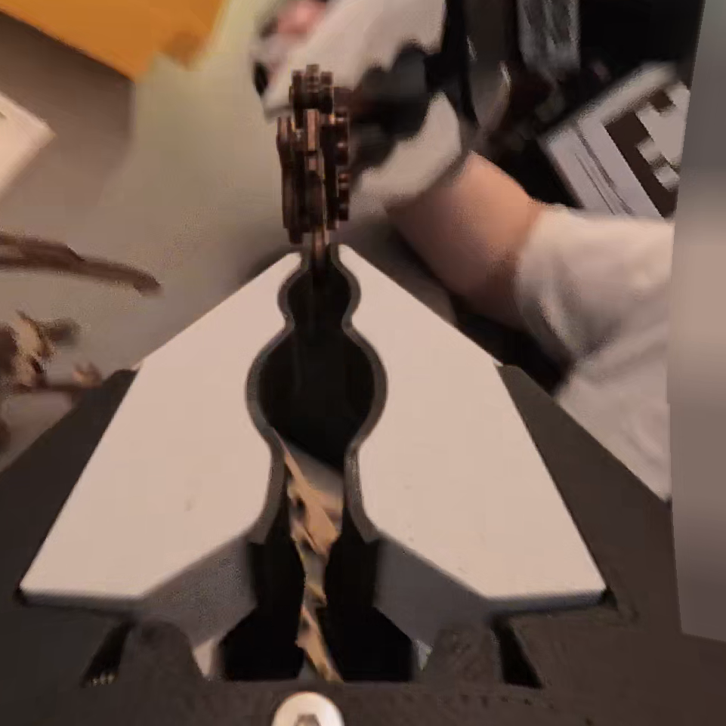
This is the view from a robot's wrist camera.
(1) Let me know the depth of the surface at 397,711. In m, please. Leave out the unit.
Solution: 0.055
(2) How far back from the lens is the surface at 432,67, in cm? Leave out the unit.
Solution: 24.5
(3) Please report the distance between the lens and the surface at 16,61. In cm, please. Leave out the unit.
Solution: 27.9
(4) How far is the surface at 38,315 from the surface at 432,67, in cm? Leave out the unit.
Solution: 19.0
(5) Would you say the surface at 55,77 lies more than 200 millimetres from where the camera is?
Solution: Yep.
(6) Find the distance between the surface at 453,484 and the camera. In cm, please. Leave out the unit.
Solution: 7.9
